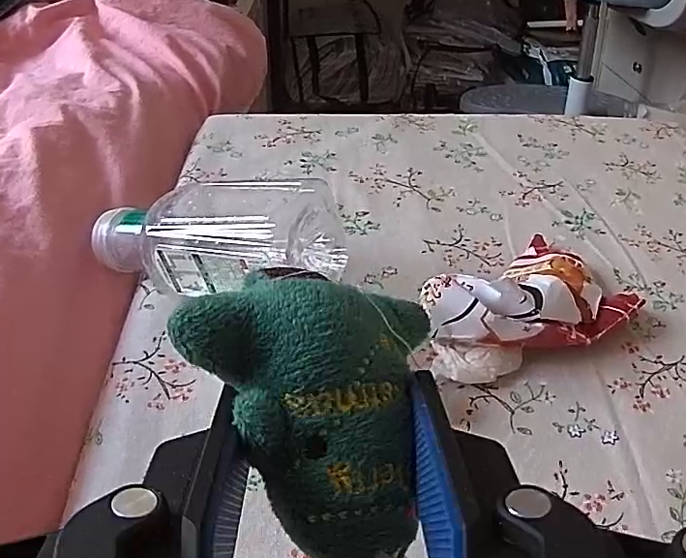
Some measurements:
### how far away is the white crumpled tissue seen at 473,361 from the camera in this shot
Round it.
It's about 29 centimetres away.

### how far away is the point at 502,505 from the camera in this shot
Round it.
8 centimetres from the camera.

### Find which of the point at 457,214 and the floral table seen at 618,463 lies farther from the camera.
The more distant is the point at 457,214.

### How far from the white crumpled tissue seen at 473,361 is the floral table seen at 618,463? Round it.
Around 9 centimetres.

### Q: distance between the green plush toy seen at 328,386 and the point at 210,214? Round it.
20 centimetres

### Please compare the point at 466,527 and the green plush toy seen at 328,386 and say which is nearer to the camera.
The point at 466,527 is closer to the camera.

